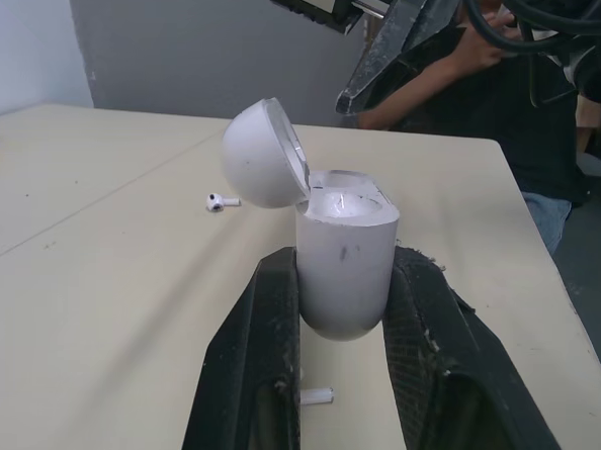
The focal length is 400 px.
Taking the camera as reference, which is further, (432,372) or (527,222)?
(527,222)

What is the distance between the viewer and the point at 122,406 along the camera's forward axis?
18.1 cm

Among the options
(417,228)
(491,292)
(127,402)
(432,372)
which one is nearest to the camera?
(432,372)

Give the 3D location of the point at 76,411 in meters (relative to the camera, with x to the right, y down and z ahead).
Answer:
(-0.101, 0.084, 0.179)

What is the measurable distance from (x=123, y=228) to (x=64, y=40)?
634mm

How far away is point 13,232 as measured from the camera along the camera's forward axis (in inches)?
12.79

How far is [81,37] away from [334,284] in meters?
0.910

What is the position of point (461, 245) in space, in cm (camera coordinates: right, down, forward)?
(12.5, 1.6, 30.4)

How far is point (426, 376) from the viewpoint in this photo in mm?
62

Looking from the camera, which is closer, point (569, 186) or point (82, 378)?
point (82, 378)

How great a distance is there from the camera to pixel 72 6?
2.475 ft

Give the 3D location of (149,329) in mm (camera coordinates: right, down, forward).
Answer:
(-86, 59, 225)

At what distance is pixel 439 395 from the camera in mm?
60

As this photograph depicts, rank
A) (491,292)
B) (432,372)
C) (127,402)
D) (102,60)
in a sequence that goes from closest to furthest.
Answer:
(432,372) < (127,402) < (491,292) < (102,60)

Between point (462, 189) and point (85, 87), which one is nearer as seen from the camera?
point (462, 189)

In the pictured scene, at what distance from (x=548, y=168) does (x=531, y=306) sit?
78.8cm

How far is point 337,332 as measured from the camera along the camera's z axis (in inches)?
3.23

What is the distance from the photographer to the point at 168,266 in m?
0.281

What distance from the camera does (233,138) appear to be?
7.6 cm

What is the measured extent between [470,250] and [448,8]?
8.68 inches

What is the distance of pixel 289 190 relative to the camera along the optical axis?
7.6cm

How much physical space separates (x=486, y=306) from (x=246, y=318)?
21.5 cm

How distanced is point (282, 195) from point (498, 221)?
1.027ft
